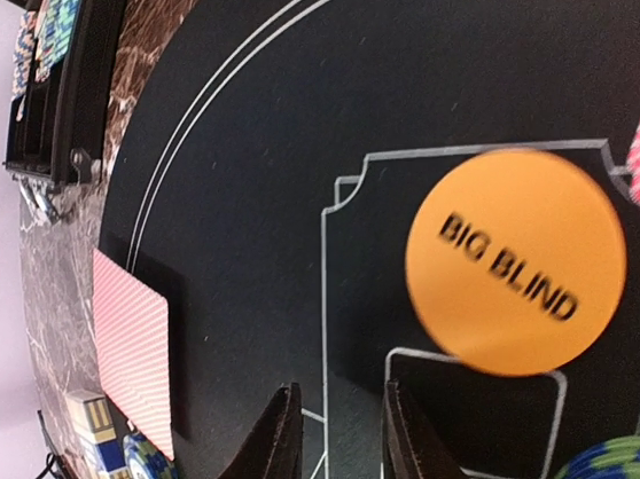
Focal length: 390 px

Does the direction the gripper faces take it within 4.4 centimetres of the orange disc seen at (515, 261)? no
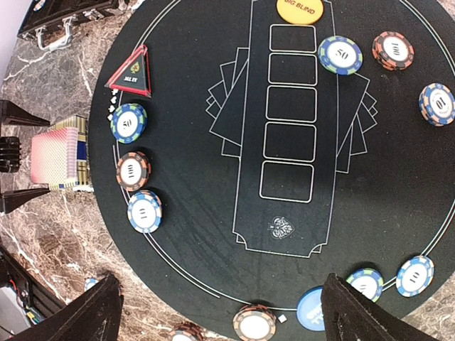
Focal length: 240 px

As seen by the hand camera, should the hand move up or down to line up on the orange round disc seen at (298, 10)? Up, in the image.
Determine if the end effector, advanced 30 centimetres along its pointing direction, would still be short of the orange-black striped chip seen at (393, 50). no
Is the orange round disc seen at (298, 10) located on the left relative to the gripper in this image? no
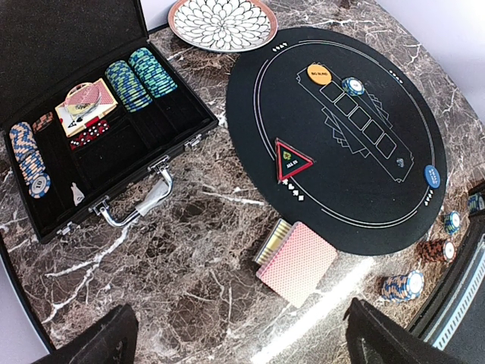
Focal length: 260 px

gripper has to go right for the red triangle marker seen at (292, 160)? yes
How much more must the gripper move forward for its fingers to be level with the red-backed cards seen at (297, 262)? 17.5 centimetres ahead.
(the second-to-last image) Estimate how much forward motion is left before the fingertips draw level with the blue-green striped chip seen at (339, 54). Around 15.0 centimetres forward.
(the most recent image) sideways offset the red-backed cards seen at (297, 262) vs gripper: About 7.1 centimetres right.
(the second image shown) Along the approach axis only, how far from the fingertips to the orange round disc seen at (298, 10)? 19.5 centimetres along the approach axis.
